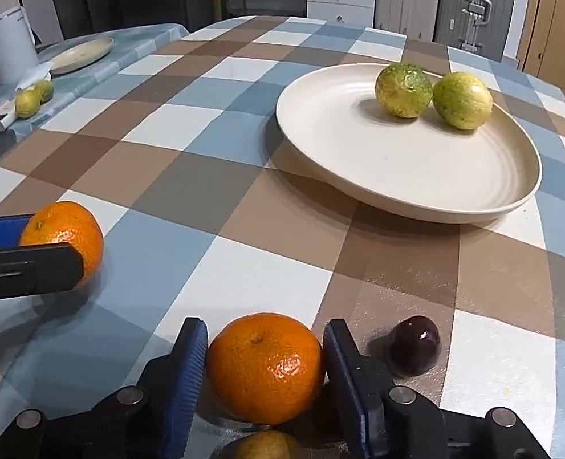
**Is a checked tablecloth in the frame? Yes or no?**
yes

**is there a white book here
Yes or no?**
no

